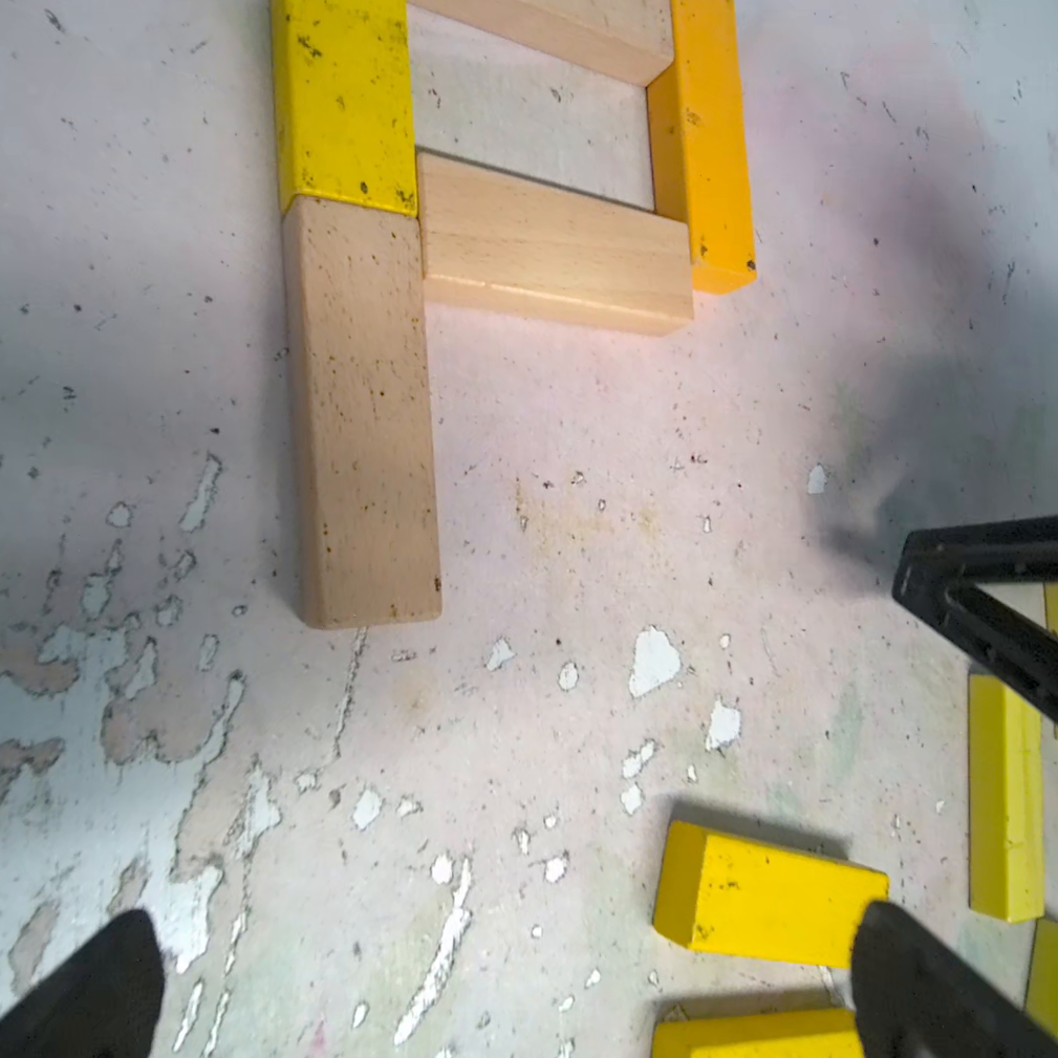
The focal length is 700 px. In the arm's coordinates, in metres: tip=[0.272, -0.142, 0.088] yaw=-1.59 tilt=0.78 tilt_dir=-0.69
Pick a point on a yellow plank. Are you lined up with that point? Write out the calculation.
Yellow plank: at (699, 92)
Going straight down, the gripper lands at: (329, 792)
Offset right in the image ~ 0.106 m
Offset up in the image ~ 0.186 m
Image right, in the arm's axes = (cos(yaw), sin(yaw)) = (cos(-1.59), sin(-1.59)) = (-0.019, -1.000)
Image up, in the arm's axes = (-sin(yaw), cos(yaw)) = (1.000, -0.019)
Move = offset right * image right + offset up * image up = 0.106 * (-0.019, -1.000) + 0.186 * (1.000, -0.019) = (0.184, -0.110) m
Goal = tip + move = (0.272, -0.142) + (0.184, -0.110) = (0.456, -0.252) m
Distance to move = sqrt(0.184**2 + (-0.110)**2) = 0.214 m
Lined up (within 0.02 m)? 0.214 >= 0.02, so no
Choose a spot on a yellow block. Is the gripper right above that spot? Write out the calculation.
Yellow block: at (755, 901)
Going straight down, the gripper lands at: (329, 792)
Offset right in the image ~ 0.122 m
Offset up in the image ~ -0.042 m
Image right, in the arm's axes = (cos(yaw), sin(yaw)) = (cos(-1.59), sin(-1.59)) = (-0.019, -1.000)
Image up, in the arm's axes = (-sin(yaw), cos(yaw)) = (1.000, -0.019)
Move = offset right * image right + offset up * image up = 0.122 * (-0.019, -1.000) + (-0.042) * (1.000, -0.019) = (-0.044, -0.121) m
Goal = tip + move = (0.272, -0.142) + (-0.044, -0.121) = (0.228, -0.263) m
Distance to move = sqrt((-0.044)**2 + (-0.121)**2) = 0.129 m
Lined up (within 0.02 m)? 0.129 >= 0.02, so no
